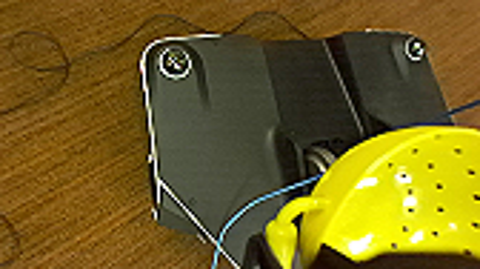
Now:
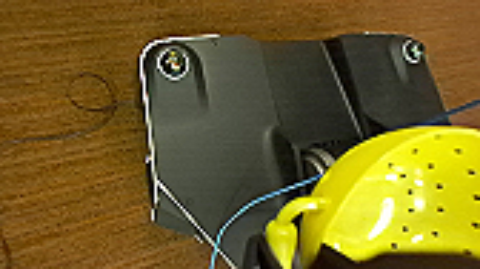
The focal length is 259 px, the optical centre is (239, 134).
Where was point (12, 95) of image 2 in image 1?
out of view
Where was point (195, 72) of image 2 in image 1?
moved
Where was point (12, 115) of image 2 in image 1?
out of view
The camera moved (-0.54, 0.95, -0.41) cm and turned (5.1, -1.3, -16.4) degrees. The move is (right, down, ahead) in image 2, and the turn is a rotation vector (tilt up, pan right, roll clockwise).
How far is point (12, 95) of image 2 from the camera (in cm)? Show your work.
In image 1: out of view, so can't triangulate
Depth by eye: about 63.0 cm
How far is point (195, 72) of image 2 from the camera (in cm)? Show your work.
In image 1: it moved, so can't triangulate
Depth by eye: about 44.8 cm
